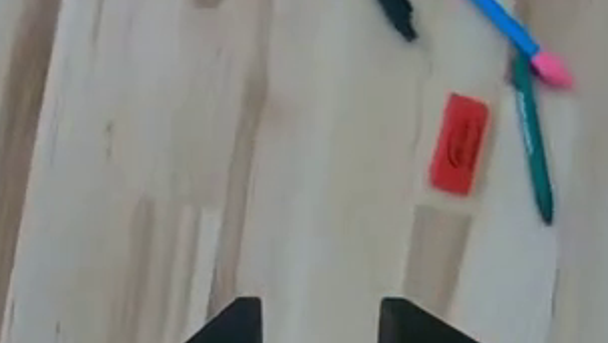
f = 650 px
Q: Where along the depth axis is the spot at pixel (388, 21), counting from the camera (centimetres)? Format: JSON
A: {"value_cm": 33.1}
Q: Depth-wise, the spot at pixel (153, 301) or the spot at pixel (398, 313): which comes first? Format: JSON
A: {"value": "spot at pixel (398, 313)"}
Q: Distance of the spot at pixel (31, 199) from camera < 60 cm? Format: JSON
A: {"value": true}
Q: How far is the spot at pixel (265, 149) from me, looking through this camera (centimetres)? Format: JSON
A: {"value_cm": 31.0}
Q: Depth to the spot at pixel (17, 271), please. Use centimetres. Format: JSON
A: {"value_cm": 27.7}
